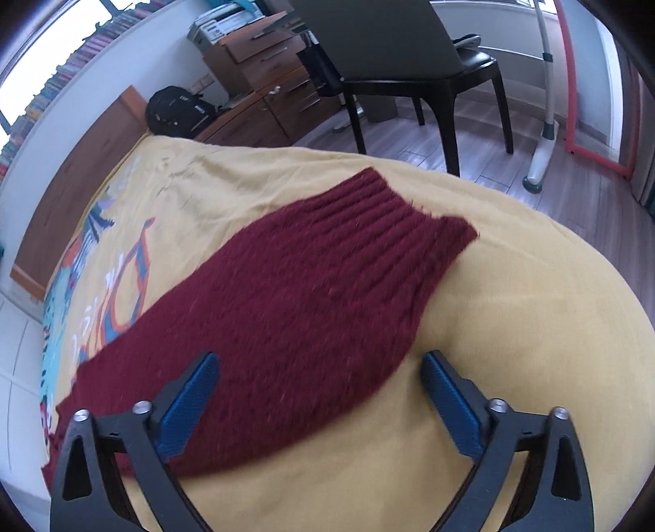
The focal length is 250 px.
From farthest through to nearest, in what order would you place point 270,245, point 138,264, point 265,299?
point 138,264 > point 270,245 > point 265,299

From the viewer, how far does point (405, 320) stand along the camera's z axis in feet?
0.334

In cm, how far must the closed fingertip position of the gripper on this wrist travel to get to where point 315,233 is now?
6.8

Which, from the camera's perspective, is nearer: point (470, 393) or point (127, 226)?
point (470, 393)

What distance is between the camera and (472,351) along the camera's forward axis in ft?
0.292

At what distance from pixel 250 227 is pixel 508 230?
0.178 meters

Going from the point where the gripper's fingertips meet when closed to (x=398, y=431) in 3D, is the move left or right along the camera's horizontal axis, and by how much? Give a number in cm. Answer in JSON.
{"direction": "right", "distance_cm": 3.0}

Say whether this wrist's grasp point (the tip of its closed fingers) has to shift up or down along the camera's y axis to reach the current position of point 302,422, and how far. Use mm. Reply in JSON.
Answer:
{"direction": "down", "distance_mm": 26}

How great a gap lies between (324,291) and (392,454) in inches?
3.27

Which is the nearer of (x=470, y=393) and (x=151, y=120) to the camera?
(x=470, y=393)

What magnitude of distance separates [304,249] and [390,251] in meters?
0.052

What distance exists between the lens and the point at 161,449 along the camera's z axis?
49mm

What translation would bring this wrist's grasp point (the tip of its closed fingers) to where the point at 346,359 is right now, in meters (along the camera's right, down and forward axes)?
(0.009, -0.003, -0.027)

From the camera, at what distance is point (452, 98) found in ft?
1.444

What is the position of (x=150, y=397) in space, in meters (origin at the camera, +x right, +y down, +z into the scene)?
(-0.121, 0.084, 0.134)

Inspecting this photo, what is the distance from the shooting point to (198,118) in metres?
1.054

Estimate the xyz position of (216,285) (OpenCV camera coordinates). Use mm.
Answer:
(-73, 5, 166)

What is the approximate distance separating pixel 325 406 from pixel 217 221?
0.654 feet

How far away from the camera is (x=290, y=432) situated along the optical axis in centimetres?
9.7

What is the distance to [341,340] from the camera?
4.25 inches

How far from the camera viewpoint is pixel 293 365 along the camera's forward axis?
0.111 metres

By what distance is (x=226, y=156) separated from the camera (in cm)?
33.5

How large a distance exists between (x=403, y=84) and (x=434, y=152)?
1.614ft

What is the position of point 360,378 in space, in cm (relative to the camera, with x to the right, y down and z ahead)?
(1.6, 4.1, 9.7)

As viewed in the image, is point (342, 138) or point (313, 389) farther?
point (342, 138)

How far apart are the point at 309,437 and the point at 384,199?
13.5 cm

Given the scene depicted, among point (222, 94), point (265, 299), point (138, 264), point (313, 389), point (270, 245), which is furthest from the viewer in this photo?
point (222, 94)
